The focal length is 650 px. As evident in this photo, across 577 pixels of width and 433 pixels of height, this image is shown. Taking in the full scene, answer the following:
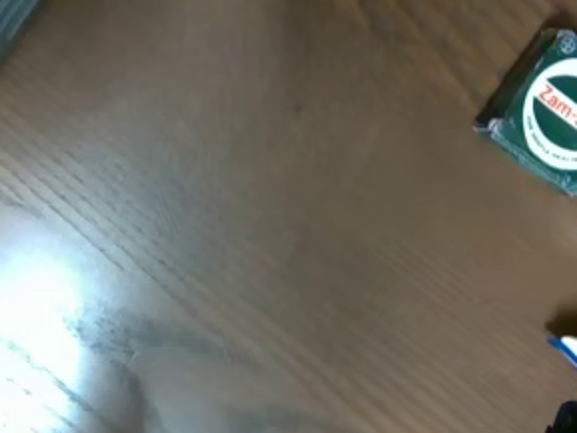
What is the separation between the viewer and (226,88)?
340mm

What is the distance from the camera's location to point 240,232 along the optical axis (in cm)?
35.2

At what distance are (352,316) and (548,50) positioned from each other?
171mm

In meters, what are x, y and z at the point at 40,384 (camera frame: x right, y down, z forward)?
(-0.138, 0.093, 0.349)

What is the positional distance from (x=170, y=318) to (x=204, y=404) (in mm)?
54

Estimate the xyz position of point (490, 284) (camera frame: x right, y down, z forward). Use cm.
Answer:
(11.2, 3.8, 37.6)

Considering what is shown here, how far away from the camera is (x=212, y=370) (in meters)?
0.36

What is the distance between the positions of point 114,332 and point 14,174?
10.1 cm

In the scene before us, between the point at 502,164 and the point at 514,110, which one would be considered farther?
the point at 502,164

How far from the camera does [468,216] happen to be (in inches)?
14.51

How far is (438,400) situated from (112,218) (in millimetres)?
212

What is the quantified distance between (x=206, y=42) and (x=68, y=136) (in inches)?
3.44

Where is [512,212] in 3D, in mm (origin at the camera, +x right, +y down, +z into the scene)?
(122, -2, 372)

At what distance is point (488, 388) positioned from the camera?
38.6 centimetres

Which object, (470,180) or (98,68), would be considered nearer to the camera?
(98,68)

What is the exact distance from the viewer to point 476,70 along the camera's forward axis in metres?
0.36

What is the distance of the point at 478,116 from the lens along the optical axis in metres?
0.36

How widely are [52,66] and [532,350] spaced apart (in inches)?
12.16

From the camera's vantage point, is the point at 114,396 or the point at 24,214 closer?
the point at 24,214

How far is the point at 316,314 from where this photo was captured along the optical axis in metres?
0.36

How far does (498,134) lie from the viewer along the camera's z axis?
0.34 metres
